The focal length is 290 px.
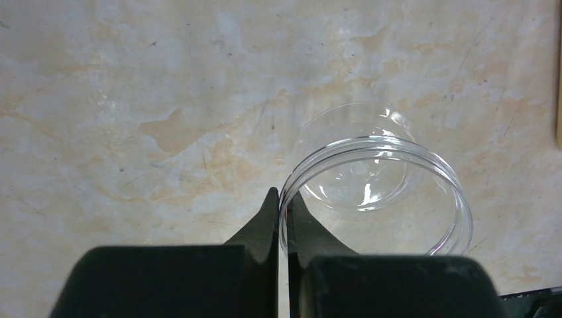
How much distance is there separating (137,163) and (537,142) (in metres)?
0.341

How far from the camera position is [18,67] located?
161 millimetres

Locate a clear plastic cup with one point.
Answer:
(378,185)

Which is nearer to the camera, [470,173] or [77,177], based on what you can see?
[77,177]

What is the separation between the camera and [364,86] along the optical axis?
205 millimetres

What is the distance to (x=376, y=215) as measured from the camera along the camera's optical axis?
0.911ft

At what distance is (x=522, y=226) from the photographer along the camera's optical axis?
313 mm

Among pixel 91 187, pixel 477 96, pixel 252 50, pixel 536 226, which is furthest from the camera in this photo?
pixel 536 226

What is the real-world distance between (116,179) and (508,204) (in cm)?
36.2

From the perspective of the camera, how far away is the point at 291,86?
0.640 feet

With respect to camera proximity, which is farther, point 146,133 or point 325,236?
point 146,133

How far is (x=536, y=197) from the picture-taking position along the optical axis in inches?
11.61

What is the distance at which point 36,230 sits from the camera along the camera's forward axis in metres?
0.208

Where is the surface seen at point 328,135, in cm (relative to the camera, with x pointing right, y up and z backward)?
(3.2, 1.8, -21.7)

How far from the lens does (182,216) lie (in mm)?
226

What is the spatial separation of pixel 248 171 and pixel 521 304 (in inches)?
16.93

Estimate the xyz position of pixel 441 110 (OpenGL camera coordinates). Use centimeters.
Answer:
(12.3, 3.8, -22.6)

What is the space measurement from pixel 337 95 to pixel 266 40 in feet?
0.204
